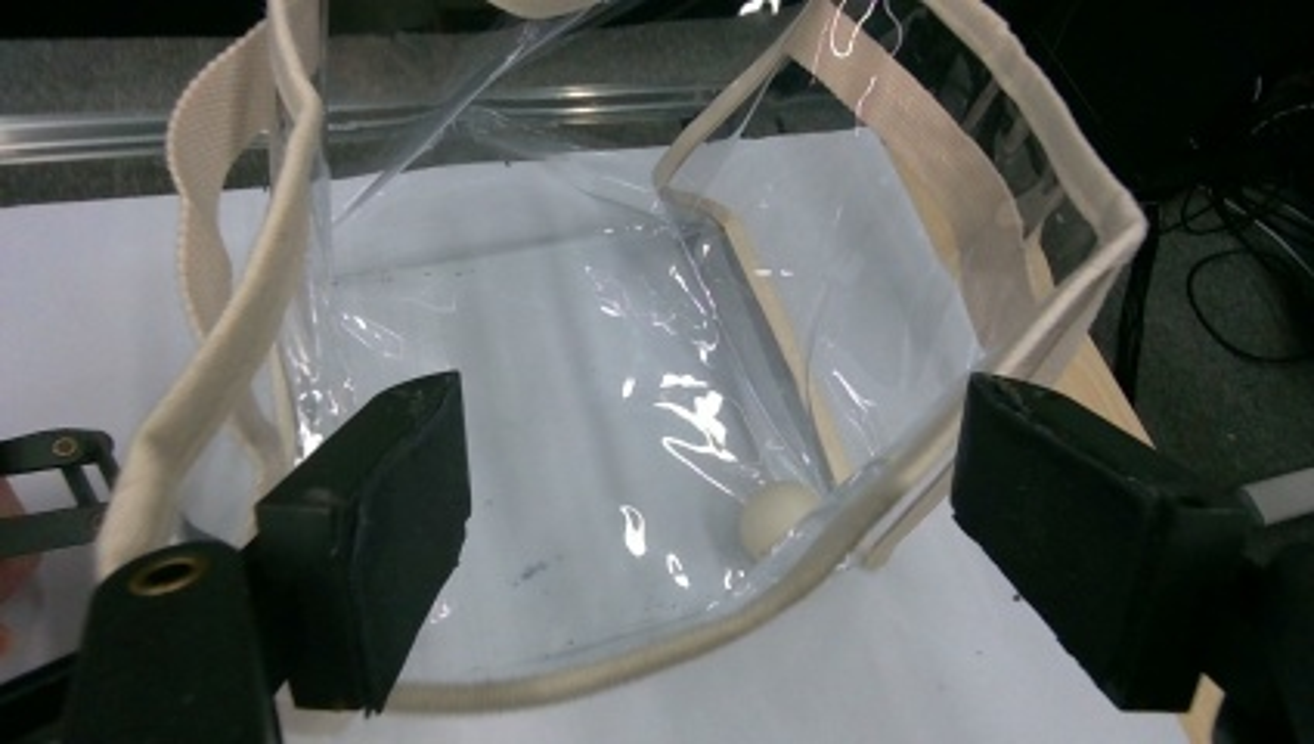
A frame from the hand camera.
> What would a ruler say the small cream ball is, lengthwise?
approx. 0.043 metres
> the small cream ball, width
approx. 0.023 metres
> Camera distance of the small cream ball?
approx. 0.324 metres
